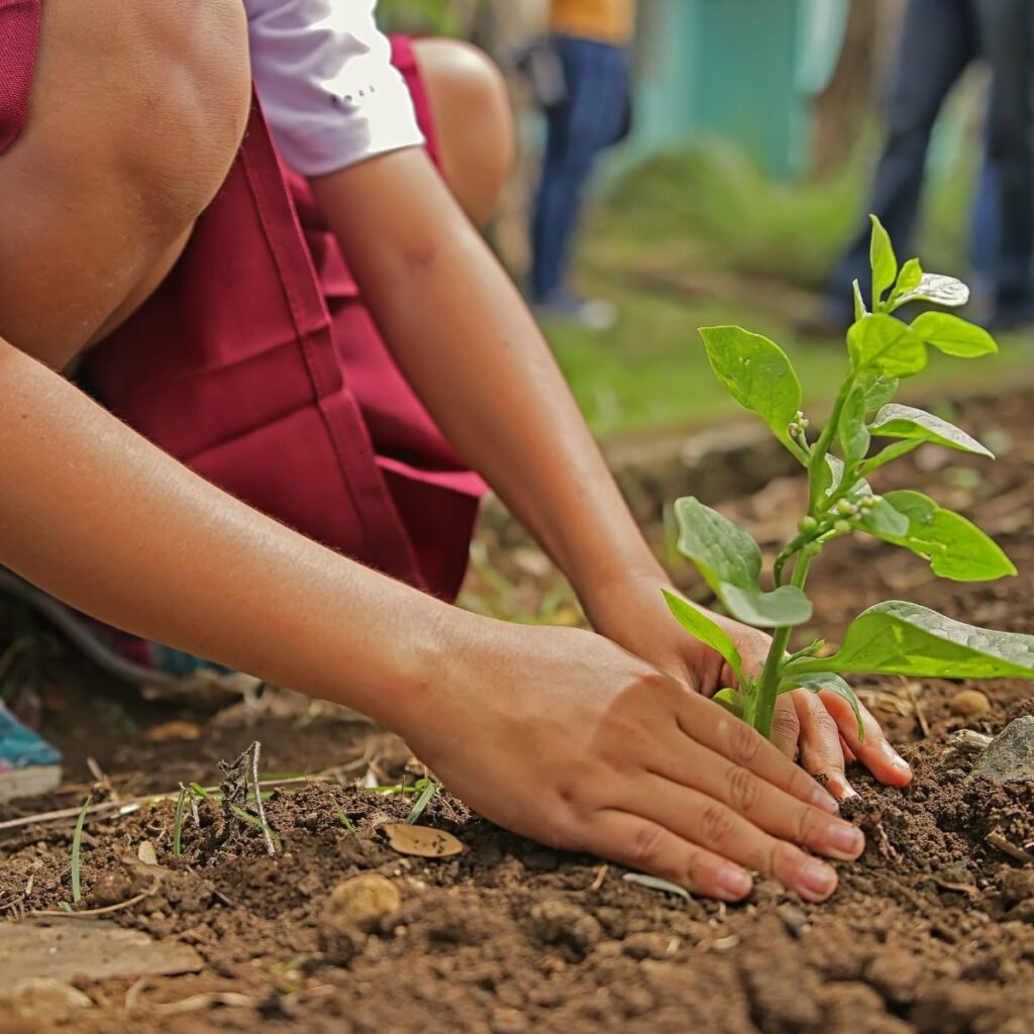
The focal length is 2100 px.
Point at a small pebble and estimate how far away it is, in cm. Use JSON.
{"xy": [360, 904], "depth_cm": 73.2}
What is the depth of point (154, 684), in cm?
107.8
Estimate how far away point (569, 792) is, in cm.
74.6
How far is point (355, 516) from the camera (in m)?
1.009
